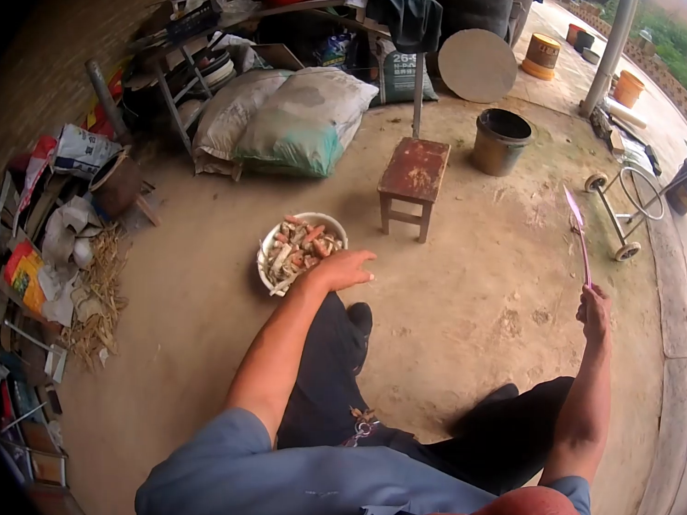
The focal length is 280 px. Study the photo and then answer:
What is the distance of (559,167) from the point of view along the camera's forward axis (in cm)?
117.0

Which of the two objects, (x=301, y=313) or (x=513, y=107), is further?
(x=513, y=107)

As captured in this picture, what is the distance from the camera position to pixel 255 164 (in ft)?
4.47

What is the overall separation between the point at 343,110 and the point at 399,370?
1122mm

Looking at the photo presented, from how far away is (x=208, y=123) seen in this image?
131.7cm

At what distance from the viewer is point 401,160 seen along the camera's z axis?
93.6 cm

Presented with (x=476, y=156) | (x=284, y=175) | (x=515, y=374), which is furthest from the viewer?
(x=284, y=175)

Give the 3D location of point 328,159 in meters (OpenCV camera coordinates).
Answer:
(-0.069, -0.411, 1.142)

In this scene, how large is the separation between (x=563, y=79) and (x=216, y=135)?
9.054 feet

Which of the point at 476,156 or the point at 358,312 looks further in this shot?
the point at 476,156

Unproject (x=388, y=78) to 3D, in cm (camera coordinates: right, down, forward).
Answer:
(22.7, -103.2, 137.2)

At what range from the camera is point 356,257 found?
53.6 centimetres

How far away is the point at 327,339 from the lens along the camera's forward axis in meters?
0.50

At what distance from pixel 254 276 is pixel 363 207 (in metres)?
0.55

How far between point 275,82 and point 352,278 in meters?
1.43

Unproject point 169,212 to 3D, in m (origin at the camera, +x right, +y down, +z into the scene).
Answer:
(-1.061, -0.260, 1.451)

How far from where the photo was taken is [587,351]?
1.185 feet

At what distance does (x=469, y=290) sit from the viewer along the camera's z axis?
38.37 inches

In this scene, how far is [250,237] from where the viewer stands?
49.87 inches

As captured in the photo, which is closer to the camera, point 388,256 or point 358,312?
point 358,312

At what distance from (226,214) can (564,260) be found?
163.7 cm

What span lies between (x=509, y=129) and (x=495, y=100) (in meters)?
0.74

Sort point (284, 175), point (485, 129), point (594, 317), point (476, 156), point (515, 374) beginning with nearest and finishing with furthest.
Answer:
point (594, 317)
point (515, 374)
point (485, 129)
point (476, 156)
point (284, 175)
